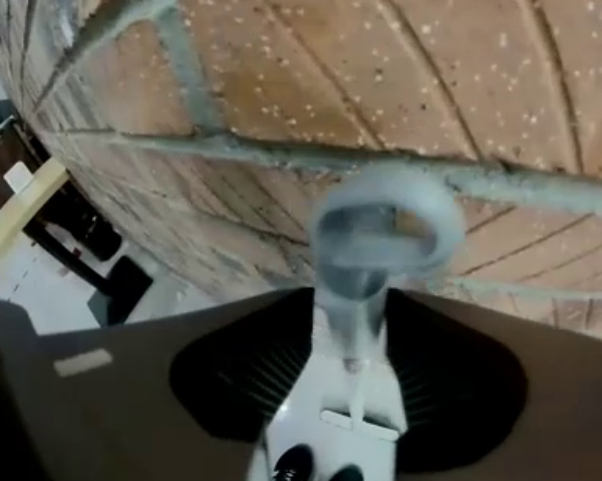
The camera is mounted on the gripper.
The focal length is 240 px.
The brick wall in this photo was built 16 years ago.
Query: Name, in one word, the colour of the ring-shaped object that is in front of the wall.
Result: Grey
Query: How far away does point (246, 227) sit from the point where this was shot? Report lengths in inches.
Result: 5.5 inches
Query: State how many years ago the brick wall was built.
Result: 16 years ago
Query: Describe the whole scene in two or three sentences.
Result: A wrist or gripper camera looks at a wall of tan, grooved bricks with grey mortar, which looks curved through the lens. A blurry grey ring-shaped object is in the middle, above a white central piece flanked by two black ribbed parts. At the left edge there is a light-coloured tabletop with a dark leg and a pale floor.
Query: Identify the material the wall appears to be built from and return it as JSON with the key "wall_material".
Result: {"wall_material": "brick"}
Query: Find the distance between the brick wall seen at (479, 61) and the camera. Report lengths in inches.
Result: 1.0 inches
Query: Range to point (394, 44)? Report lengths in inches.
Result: 1.2 inches
